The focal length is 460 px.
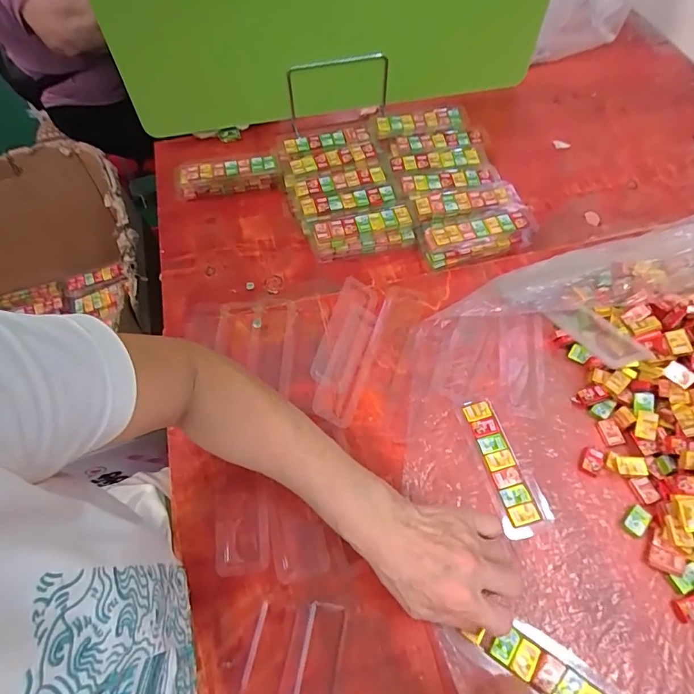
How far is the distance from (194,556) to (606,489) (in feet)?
1.268

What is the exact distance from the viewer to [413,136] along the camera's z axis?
0.658 m

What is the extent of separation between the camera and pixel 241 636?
1.233 ft

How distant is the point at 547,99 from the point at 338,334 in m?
0.585

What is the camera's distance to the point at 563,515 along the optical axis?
16.53 inches

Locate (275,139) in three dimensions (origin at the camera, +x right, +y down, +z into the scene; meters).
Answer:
(-0.110, -0.320, 0.704)

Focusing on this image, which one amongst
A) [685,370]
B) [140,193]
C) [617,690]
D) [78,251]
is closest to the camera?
[617,690]

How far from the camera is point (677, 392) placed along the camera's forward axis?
436 mm

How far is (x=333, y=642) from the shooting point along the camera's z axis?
1.219 feet

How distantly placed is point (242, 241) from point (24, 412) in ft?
1.350

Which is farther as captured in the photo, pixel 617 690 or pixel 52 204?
pixel 52 204

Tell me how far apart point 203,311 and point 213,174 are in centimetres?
21.2

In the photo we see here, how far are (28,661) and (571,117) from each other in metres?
0.899

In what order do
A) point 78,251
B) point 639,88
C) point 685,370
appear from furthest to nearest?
point 78,251, point 639,88, point 685,370

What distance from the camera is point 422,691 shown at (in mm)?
357

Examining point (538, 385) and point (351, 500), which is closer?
point (351, 500)

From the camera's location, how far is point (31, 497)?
228mm

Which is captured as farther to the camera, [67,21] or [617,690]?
[67,21]

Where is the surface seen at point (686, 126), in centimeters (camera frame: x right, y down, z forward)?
(52.8, -34.3, 70.7)

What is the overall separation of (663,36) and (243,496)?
108.3 cm

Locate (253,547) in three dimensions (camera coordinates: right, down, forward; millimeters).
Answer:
(-84, 178, 405)

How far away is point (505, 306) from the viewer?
1.634 feet

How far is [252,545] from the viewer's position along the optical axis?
40.5 cm
